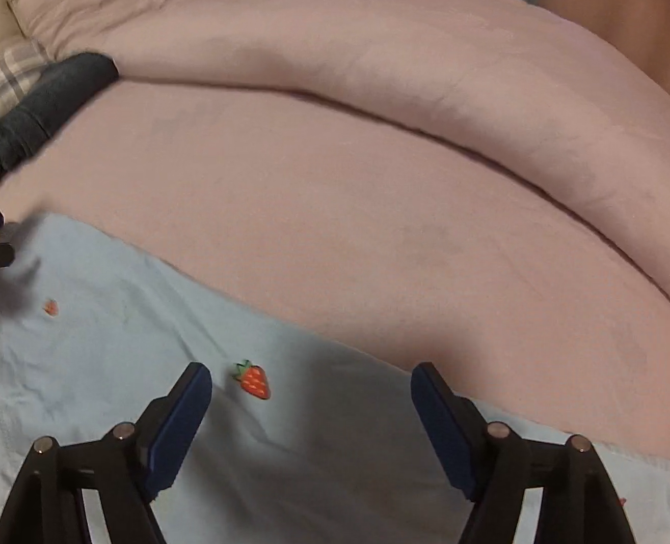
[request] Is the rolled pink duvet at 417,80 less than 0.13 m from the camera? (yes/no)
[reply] No
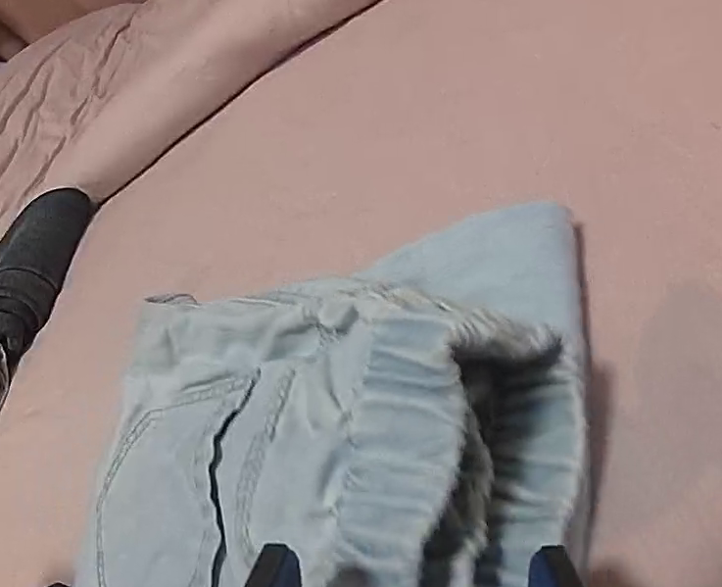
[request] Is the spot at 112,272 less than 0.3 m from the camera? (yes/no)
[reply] No
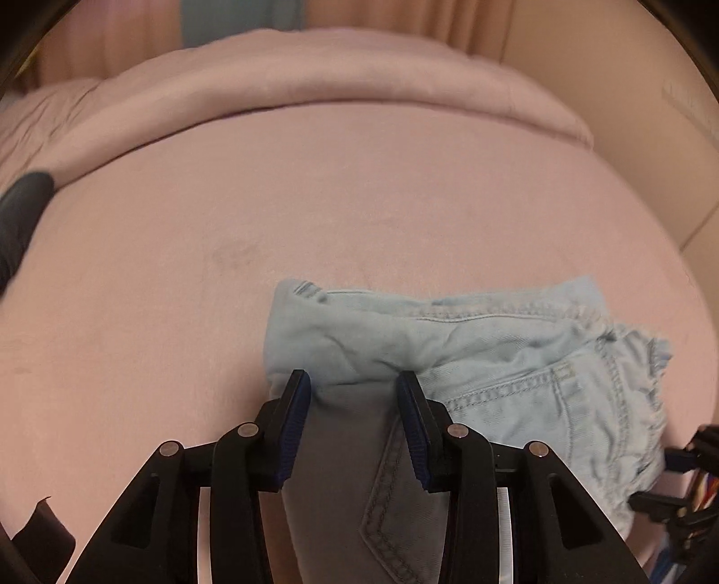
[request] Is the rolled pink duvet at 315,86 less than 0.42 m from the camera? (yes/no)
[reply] Yes
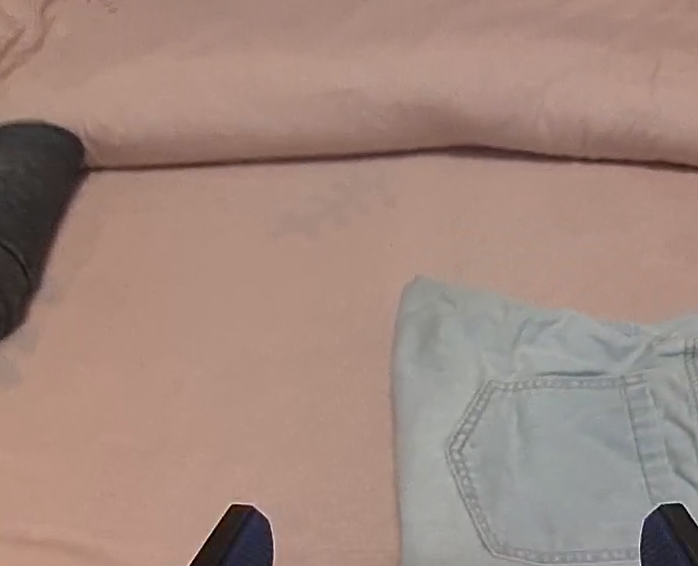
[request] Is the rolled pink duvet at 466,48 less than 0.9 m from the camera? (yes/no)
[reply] Yes
